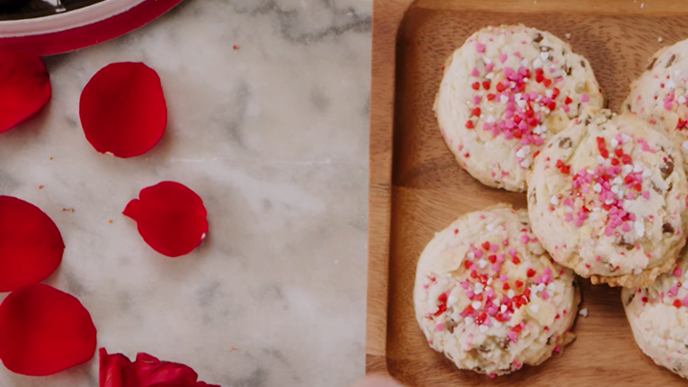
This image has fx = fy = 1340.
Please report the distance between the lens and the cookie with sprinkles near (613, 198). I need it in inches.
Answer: The depth is 22.9 in.
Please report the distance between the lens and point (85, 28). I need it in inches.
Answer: The depth is 26.5 in.
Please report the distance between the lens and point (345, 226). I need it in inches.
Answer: The depth is 26.6 in.
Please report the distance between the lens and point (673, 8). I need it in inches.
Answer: The depth is 25.5 in.
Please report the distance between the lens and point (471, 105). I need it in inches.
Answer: The depth is 24.2 in.
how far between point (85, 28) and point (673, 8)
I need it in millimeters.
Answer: My estimate is 293 mm.
